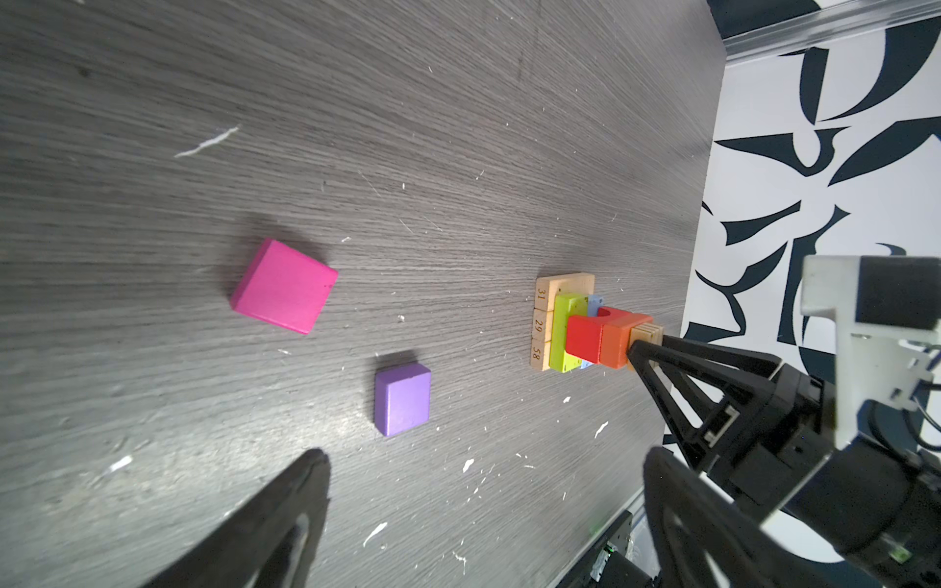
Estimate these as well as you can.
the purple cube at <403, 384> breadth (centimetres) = 3.1
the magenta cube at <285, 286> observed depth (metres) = 0.135
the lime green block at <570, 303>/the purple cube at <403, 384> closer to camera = purple cube
